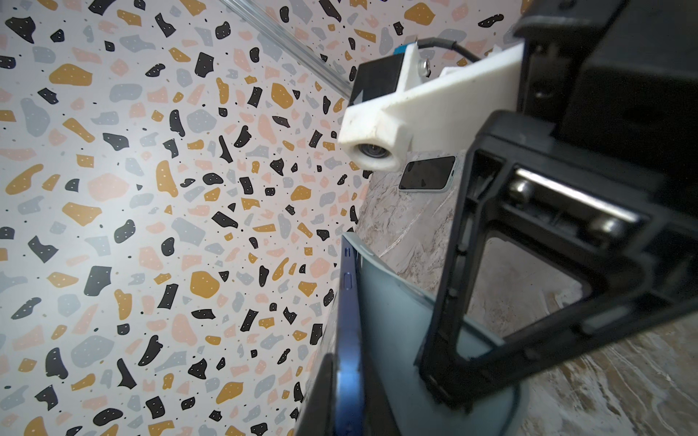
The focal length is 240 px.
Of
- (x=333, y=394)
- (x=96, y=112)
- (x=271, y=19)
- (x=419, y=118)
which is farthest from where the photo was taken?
(x=271, y=19)

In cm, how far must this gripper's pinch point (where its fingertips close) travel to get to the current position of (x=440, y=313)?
4.2

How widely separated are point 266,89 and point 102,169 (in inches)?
15.85

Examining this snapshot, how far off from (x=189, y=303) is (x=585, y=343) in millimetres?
666

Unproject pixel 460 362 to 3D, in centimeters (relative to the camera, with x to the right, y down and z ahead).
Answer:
(3.9, 4.1, 8.2)

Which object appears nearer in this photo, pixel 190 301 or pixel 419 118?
pixel 419 118

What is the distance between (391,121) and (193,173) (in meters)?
0.599

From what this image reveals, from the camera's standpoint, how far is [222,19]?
23.98 inches

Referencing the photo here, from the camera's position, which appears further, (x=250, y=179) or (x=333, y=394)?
(x=250, y=179)

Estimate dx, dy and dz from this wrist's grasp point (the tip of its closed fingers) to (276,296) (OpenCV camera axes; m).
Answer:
(-0.181, 0.116, 0.565)

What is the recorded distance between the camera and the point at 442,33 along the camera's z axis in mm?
541

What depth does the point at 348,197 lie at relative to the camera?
30.25 inches

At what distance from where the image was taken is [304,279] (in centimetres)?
69.6

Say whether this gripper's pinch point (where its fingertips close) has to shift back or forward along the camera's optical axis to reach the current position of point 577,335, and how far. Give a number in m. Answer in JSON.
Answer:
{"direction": "back", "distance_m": 0.028}

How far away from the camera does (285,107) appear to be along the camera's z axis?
2.228ft

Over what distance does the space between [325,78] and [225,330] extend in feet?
2.301

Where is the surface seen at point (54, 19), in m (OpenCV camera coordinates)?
(-0.559, -0.382, 0.475)

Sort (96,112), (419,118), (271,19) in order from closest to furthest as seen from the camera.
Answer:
1. (419,118)
2. (96,112)
3. (271,19)

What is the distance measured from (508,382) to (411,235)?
0.462 meters

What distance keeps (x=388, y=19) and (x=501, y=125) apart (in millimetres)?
635

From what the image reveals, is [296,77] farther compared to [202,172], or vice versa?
[296,77]

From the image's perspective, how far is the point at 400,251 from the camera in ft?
1.764

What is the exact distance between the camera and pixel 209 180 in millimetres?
591

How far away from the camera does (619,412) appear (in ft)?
0.722

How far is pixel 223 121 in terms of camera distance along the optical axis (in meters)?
0.607

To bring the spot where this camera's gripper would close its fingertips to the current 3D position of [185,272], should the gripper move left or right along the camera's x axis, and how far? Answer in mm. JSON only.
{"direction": "left", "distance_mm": 364}

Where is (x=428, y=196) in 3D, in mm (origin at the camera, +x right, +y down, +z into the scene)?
(181, -67, 526)
